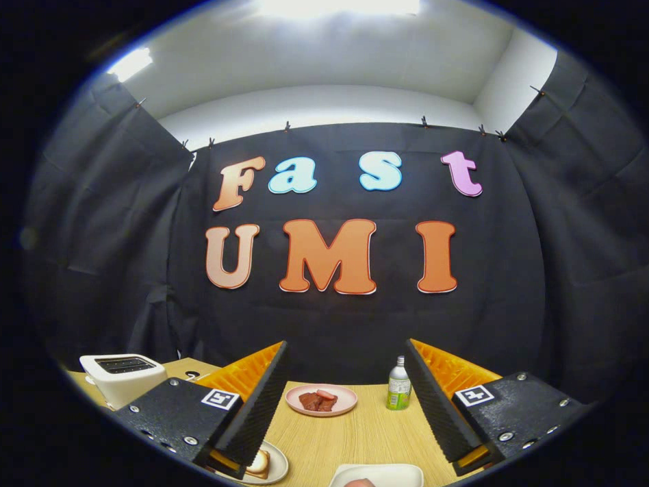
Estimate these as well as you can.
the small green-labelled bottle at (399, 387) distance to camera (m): 0.40
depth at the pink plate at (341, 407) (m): 0.44
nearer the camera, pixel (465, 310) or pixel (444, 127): pixel (465, 310)
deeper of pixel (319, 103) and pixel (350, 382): pixel (319, 103)
